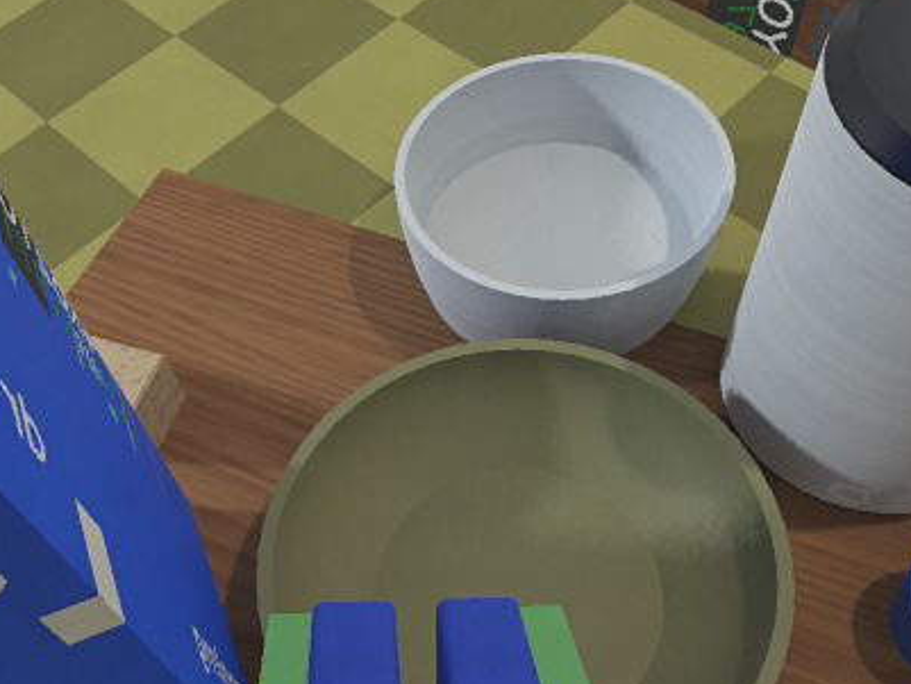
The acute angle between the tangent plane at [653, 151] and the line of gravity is 10 degrees.
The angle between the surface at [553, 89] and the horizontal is 86 degrees.
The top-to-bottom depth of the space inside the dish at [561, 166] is 3 cm.
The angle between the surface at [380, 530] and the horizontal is 28 degrees.
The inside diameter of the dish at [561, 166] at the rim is 8 cm.
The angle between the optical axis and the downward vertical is 36 degrees.
